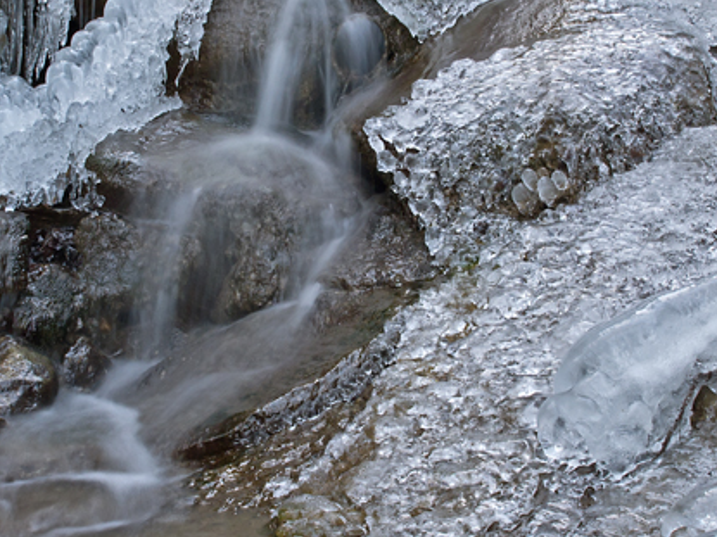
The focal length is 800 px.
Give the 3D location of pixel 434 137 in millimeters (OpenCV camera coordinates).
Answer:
(383, -668, 4046)

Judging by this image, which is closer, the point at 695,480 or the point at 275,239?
the point at 695,480

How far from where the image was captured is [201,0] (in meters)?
5.75

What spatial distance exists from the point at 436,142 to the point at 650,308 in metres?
1.64

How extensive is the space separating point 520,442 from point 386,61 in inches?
141

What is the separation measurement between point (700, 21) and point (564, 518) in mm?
3689

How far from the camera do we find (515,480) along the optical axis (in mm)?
2513

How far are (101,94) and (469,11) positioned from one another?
2.57 m

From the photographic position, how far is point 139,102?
5446mm

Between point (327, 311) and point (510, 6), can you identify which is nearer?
point (327, 311)

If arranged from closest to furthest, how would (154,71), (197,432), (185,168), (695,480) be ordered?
(695,480) → (197,432) → (185,168) → (154,71)

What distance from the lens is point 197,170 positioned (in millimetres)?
4517

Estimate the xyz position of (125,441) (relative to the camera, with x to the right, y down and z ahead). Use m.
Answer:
(-0.98, 0.72, 3.31)

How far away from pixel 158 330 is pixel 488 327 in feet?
5.87

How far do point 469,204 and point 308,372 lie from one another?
3.92 feet

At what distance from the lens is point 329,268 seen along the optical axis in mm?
4045

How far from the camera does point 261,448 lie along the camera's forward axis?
3011 millimetres

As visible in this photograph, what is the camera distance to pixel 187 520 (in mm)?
2710

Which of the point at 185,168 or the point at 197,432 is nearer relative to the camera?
the point at 197,432

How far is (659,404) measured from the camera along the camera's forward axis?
2536 mm

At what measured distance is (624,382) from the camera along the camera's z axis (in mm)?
2555

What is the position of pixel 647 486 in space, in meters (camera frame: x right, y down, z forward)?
(0.84, 0.64, 2.39)

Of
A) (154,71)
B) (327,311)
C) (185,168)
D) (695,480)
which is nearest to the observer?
(695,480)
